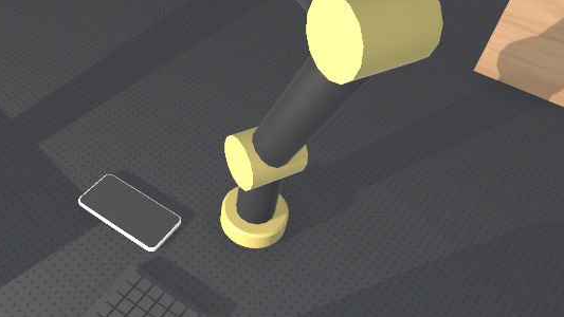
1. Is pixel (355, 38) farther from the camera than pixel (275, 291)?
a) No b) Yes
a)
2. Is pixel (168, 295) farther from the camera than pixel (559, 239)?
a) No b) Yes
a)
3. Is the phone at (130, 212) farther from the camera than pixel (547, 59)?
a) Yes b) No
b)
